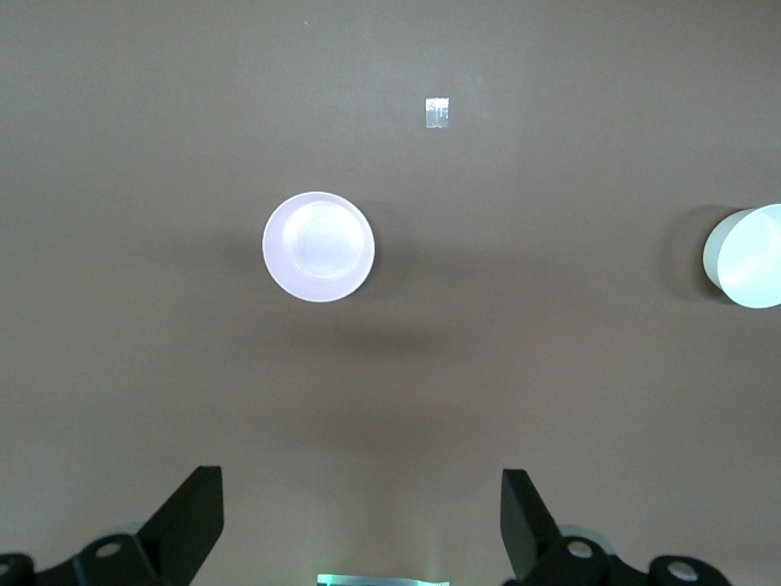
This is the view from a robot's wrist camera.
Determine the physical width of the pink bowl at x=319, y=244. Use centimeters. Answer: Approximately 12.4 cm
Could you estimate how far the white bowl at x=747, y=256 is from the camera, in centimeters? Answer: Approximately 55.9 cm
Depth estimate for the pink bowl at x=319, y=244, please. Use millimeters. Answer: Approximately 550 mm
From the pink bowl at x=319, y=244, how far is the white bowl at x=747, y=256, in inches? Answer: Approximately 20.0 in
